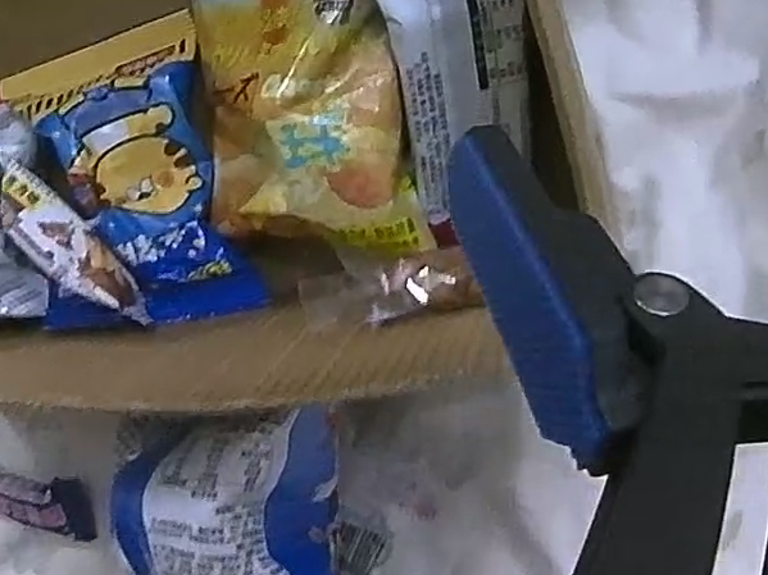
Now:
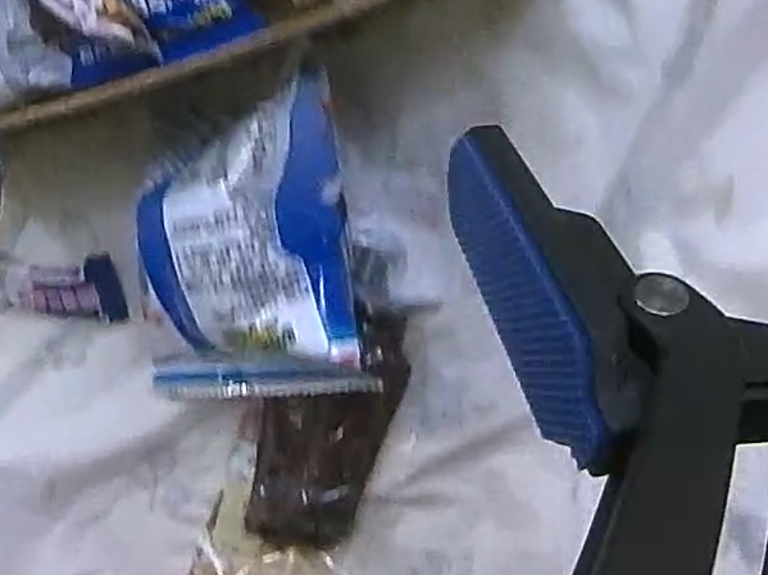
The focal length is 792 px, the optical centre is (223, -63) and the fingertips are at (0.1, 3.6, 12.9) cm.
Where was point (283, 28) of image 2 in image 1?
[289, 348]
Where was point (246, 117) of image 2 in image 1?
[242, 432]
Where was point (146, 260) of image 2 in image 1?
[119, 524]
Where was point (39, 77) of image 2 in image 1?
[11, 307]
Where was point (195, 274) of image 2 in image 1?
[173, 570]
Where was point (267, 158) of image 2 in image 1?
[261, 475]
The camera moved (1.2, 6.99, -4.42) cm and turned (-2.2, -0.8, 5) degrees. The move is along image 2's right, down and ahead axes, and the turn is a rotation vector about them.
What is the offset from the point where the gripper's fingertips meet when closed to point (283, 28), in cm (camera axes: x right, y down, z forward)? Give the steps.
Match in image 1: (289, 348)
Lens distortion: too large to triangulate
Depth by eye ~ 20.0 cm
Right of the camera = (x - centre x) * depth / focal length = (283 - 223) * 20.0 / 792 = 1.5 cm
Down from the camera = (y - centre y) * depth / focal length = (28 - (-63)) * 20.0 / 792 = 2.3 cm
From the fingertips = (right, down, depth) - fingertips = (1.5, 2.3, 20.0) - (0.1, 3.6, 12.9) = (1.4, -1.3, 7.1) cm
Would the fingertips close on that exact spot? no
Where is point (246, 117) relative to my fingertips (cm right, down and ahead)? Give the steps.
Match in image 1: (242, 432)
Lens distortion: too large to triangulate
Depth by eye ~ 22.9 cm
Right of the camera = (x - centre x) * depth / focal length = (246 - 223) * 22.9 / 792 = 0.7 cm
Down from the camera = (y - centre y) * depth / focal length = (117 - (-63)) * 22.9 / 792 = 5.2 cm
From the fingertips = (right, down, depth) - fingertips = (0.7, 5.2, 22.9) - (0.1, 3.6, 12.9) = (0.6, 1.6, 10.0) cm
Would the fingertips close on that exact spot? no
